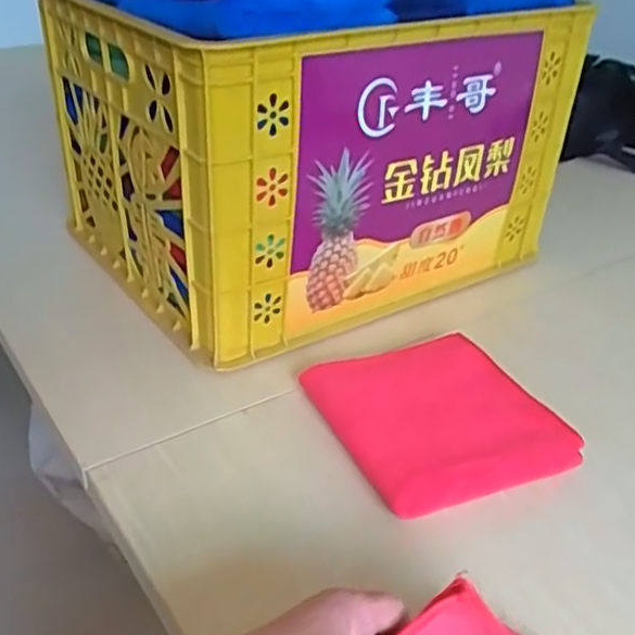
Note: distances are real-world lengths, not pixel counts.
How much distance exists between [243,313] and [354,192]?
150 mm

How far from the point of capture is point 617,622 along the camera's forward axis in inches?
18.38

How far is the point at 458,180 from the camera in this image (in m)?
0.754

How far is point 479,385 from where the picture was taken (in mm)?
628

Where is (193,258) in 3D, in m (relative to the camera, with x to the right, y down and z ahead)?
(-0.109, -0.051, 0.638)

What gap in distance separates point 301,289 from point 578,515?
307 millimetres

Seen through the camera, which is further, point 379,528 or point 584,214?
point 584,214

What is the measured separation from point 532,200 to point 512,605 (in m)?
0.538

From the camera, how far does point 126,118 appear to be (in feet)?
2.267

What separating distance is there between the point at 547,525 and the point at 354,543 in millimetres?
140

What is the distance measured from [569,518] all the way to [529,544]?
0.045 metres

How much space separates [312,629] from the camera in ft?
1.139

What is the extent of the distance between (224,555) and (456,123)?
46.0 centimetres

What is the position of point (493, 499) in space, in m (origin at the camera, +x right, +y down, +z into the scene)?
(0.130, 0.135, 0.545)

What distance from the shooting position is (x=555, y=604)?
477 millimetres

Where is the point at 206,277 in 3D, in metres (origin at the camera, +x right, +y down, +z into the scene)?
(-0.097, -0.035, 0.637)

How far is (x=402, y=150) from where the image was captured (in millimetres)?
681

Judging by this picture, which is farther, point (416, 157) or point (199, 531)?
point (416, 157)

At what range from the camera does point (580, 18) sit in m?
0.772

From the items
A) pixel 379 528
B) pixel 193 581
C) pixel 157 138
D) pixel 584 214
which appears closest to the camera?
pixel 193 581

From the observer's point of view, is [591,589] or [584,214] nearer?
[591,589]

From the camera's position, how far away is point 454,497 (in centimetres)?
53.8

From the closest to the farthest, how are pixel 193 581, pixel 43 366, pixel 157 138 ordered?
pixel 193 581
pixel 157 138
pixel 43 366
